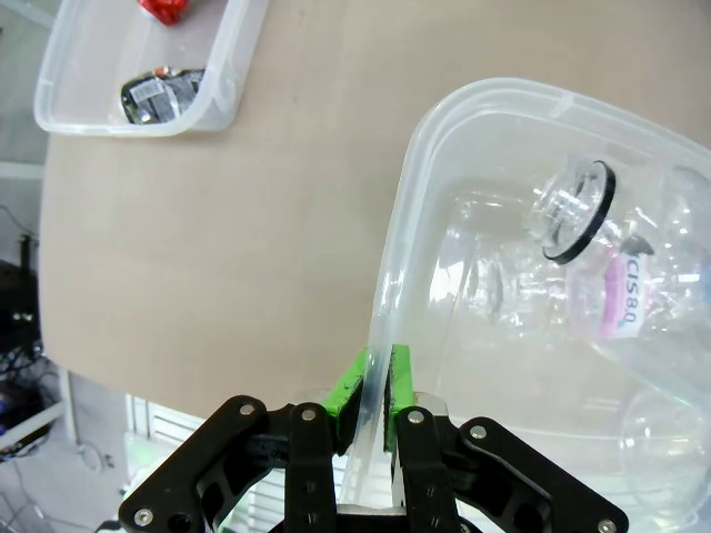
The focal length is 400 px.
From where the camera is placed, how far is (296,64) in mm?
339

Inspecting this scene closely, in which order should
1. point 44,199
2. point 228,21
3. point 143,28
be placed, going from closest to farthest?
point 228,21
point 143,28
point 44,199

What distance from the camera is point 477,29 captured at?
314 millimetres

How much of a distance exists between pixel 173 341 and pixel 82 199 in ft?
0.66

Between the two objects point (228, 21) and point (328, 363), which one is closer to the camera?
point (228, 21)

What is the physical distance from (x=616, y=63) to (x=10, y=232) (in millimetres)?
2063

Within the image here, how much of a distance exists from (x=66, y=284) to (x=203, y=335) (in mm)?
207

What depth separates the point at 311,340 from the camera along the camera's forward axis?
372 millimetres

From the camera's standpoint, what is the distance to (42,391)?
4.862 ft

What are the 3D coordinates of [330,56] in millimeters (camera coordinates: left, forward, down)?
(23, 334, -199)

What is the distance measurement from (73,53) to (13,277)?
1.48m

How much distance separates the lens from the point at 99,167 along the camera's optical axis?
0.38m

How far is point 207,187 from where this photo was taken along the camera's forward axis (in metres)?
0.36

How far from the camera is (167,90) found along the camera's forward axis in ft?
1.03

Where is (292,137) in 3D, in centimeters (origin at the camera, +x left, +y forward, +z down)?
(5.7, 34.8, -12.2)

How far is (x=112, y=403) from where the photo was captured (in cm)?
144.8

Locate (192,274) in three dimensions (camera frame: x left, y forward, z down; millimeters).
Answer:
(162, 378, 3)

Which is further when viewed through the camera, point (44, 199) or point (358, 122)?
point (44, 199)

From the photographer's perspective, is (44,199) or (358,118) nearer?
(358,118)

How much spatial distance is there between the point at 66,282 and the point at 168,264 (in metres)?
0.17

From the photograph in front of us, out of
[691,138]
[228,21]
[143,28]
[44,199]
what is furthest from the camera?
[44,199]

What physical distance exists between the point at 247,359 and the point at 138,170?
22.8cm

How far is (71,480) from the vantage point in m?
1.57
